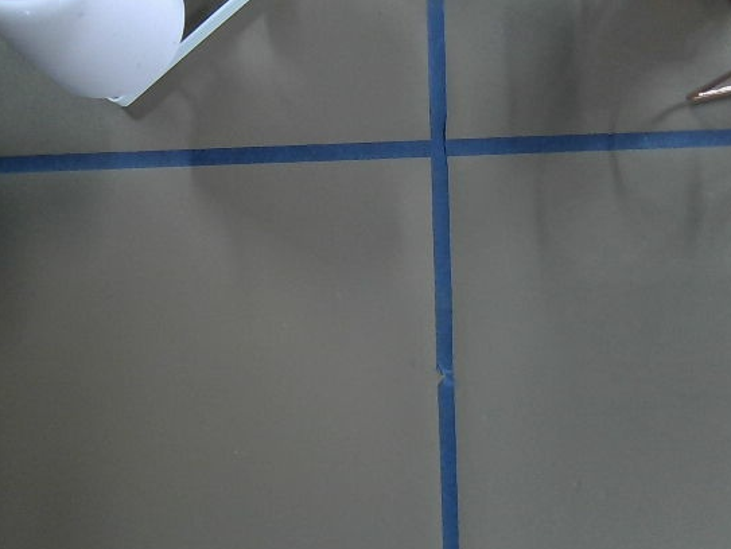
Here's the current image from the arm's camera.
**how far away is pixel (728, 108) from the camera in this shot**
Around 36.4 centimetres.

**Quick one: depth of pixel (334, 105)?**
Pixel (334, 105) sits about 36.6 centimetres away.

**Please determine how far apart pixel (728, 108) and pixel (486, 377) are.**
Roughly 21.0 centimetres.

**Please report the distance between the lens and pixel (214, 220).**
That's 37.0 centimetres.

